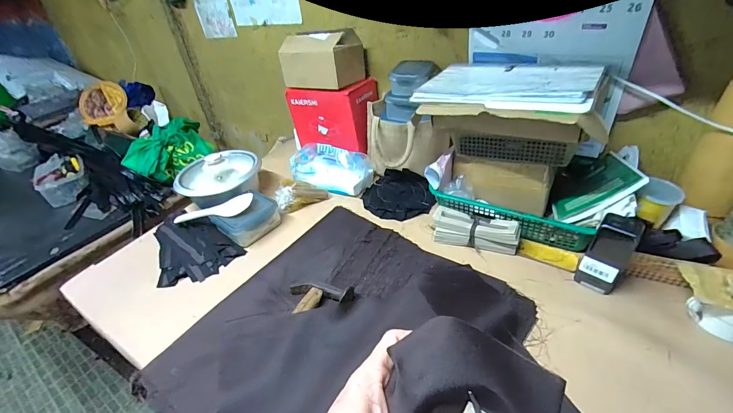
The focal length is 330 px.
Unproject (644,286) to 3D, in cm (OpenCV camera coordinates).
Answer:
(47.2, 13.6, 55.6)

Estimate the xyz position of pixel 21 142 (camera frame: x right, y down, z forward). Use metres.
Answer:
(-1.403, -0.260, 1.331)

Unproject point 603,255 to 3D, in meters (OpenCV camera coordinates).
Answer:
(0.384, 0.079, 0.530)

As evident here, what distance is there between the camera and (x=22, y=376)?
1.503m

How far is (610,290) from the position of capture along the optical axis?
0.548 m

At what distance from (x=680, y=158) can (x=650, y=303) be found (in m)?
0.331

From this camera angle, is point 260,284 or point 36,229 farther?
point 36,229

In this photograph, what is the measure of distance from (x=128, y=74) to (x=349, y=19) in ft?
4.804

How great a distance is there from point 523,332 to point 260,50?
114.5 centimetres

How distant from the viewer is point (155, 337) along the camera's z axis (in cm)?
63.5

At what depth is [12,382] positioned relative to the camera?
4.856ft

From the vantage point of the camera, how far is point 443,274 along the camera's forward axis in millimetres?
606

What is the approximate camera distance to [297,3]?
0.950 m

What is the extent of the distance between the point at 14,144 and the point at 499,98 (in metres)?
1.793

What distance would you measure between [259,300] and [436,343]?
42.4 cm

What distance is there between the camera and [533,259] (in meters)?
0.630

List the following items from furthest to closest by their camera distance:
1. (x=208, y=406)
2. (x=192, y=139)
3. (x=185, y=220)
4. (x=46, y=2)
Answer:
(x=46, y=2) → (x=192, y=139) → (x=185, y=220) → (x=208, y=406)

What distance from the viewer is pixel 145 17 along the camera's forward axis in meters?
1.369

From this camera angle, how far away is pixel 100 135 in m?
1.222

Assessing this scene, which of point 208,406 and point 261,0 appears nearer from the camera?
point 208,406

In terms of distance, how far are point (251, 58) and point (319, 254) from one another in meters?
0.886

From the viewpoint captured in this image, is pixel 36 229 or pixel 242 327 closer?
pixel 242 327

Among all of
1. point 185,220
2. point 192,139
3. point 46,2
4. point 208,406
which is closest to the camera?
point 208,406
